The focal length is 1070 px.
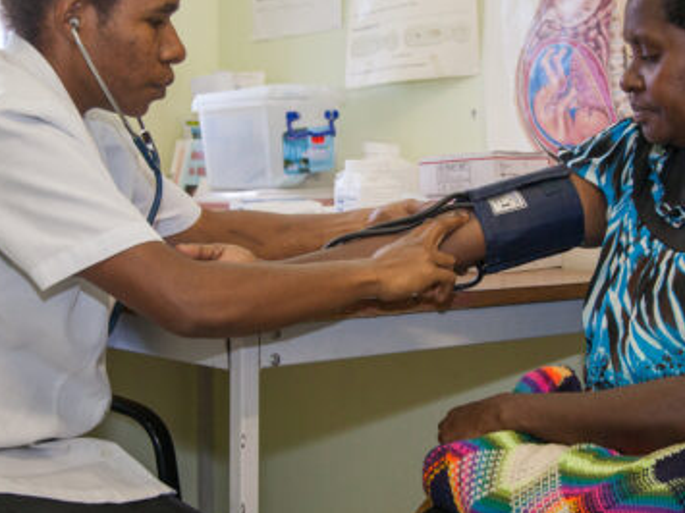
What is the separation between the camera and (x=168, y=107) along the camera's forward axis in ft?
9.01

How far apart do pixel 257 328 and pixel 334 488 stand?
1335 mm

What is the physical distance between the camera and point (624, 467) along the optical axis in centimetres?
108

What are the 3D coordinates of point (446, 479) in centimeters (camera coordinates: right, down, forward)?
(12, 25, 121)

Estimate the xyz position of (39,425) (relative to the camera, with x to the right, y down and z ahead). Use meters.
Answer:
(-0.36, 0.20, 1.29)

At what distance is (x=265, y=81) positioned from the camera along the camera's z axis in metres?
2.66

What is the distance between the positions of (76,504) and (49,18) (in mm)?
609

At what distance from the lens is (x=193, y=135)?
2.66m

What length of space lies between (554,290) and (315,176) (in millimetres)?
874

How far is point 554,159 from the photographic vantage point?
1.86 metres

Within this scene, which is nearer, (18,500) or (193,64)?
(18,500)

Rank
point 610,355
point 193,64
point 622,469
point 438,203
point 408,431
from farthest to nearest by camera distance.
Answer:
1. point 193,64
2. point 408,431
3. point 438,203
4. point 610,355
5. point 622,469

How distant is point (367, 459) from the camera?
241 cm

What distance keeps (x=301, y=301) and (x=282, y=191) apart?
3.39ft

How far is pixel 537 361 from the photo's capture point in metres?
2.11

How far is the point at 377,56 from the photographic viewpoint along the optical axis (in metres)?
2.32

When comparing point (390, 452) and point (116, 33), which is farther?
point (390, 452)

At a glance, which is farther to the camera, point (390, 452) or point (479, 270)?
point (390, 452)

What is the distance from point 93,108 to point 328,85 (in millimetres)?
1028

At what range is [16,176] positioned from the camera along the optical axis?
3.87 feet

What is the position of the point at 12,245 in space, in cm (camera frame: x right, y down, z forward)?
(-36, -1, 117)

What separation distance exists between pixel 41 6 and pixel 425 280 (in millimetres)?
605

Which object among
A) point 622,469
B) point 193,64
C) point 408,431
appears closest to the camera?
point 622,469
